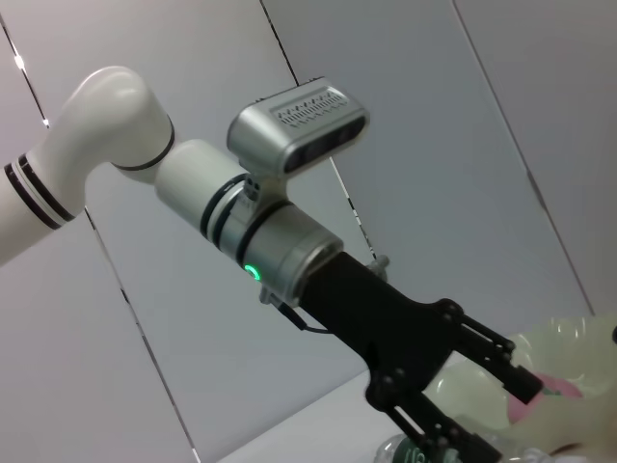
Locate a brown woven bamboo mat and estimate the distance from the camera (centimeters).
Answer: not visible
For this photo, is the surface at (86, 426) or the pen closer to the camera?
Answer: no pen in view
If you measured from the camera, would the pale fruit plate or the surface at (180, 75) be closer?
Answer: the pale fruit plate
